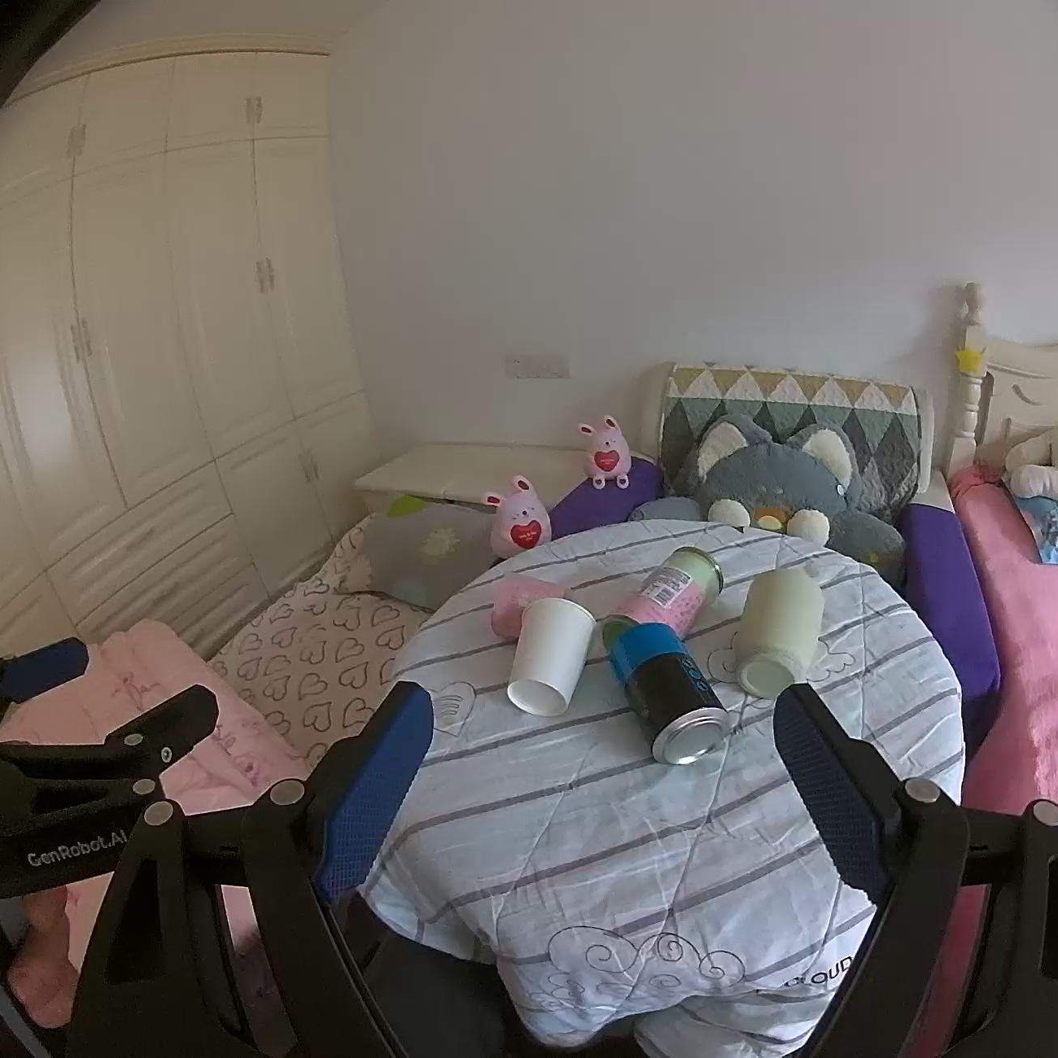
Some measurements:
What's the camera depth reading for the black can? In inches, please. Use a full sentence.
Relative to the camera, the black can sits at a depth of 14.5 inches.
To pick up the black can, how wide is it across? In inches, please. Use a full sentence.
Measured across, the black can comes to 2.4 inches.
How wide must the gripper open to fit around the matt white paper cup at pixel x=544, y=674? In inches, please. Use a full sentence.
In reality, the matt white paper cup at pixel x=544, y=674 is 2.4 inches wide.
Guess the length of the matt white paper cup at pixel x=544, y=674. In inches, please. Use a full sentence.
The longest measurement of the matt white paper cup at pixel x=544, y=674 is around 4.2 inches.
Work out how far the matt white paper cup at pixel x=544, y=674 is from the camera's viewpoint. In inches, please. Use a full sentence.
The distance between the lens and the matt white paper cup at pixel x=544, y=674 is 15.9 inches.
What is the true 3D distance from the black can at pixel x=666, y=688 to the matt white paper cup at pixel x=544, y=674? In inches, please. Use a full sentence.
Going straight from the black can at pixel x=666, y=688 to the matt white paper cup at pixel x=544, y=674 covers 4.0 inches.
